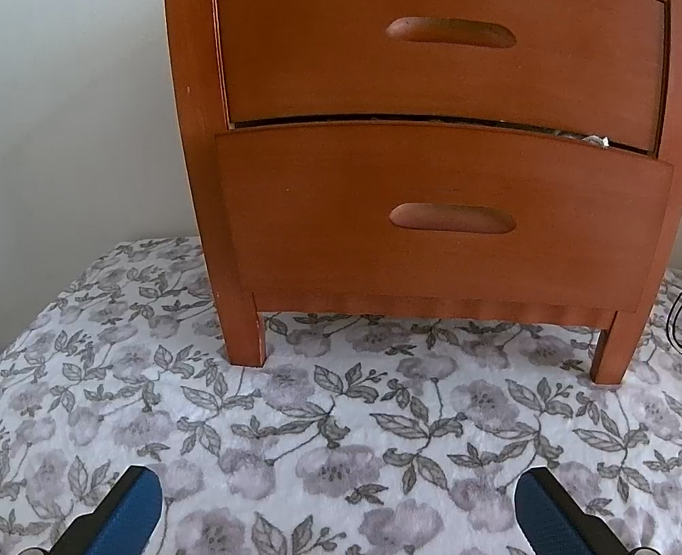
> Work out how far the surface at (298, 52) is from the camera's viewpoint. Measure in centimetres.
30.5 centimetres
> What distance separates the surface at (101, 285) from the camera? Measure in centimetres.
67.2 centimetres
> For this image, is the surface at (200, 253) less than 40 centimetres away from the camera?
no
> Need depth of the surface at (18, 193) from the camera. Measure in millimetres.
828 millimetres
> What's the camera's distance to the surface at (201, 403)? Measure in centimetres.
41.2 centimetres
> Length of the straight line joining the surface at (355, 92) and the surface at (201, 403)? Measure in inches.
13.3 inches
